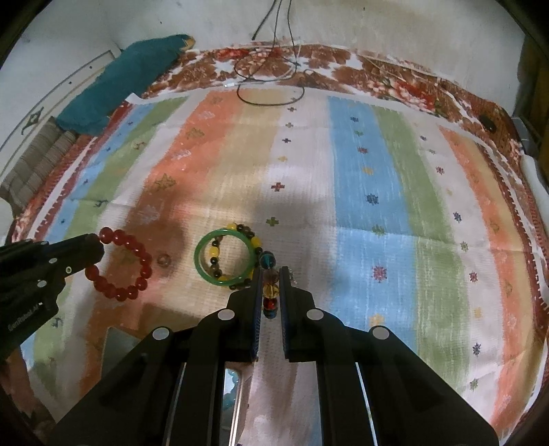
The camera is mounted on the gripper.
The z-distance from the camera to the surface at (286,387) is 16.9 centimeters.
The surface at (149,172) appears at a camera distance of 33.4 centimeters.
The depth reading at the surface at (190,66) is 60.0 centimeters.
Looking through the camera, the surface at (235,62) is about 57.8 centimeters away.
